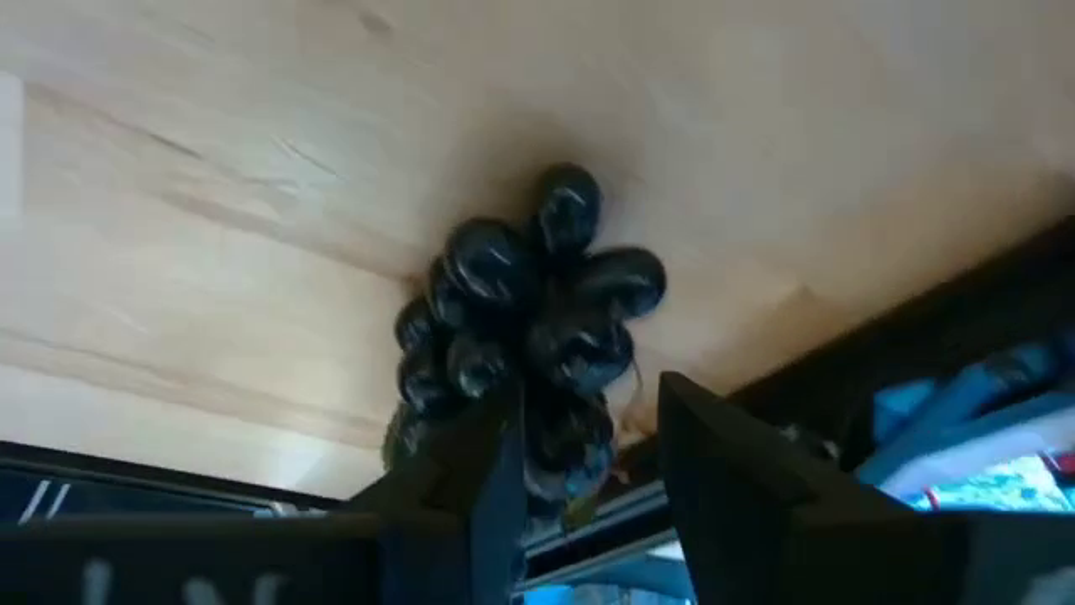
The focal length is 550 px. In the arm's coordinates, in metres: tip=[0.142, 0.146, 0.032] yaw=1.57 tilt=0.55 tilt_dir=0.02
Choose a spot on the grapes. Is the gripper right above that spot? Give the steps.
Grapes: pixel (521, 352)
Going straight down, the gripper lands at: (587, 381)
Error right in the picture ≈ -0.014 m
Error up in the picture ≈ -0.001 m
Picture right, in the arm's axes = (cos(yaw), sin(yaw)) = (cos(1.57), sin(1.57)) = (0.001, 1.000)
Picture up, in the arm's axes = (-sin(yaw), cos(yaw)) = (-1.000, 0.001)
Move = error right · picture right + error up · picture up = -0.014 · (0.001, 1.000) + (-0.001) · (-1.000, 0.001) = (0.001, -0.014) m
New position = tip + move = (0.142, 0.146) + (0.001, -0.014) = (0.143, 0.132) m
Length of the move = √(0.001² + (-0.014)²) = 0.014 m
Lined up (within 0.02 m)? 0.014 < 0.02, so yes
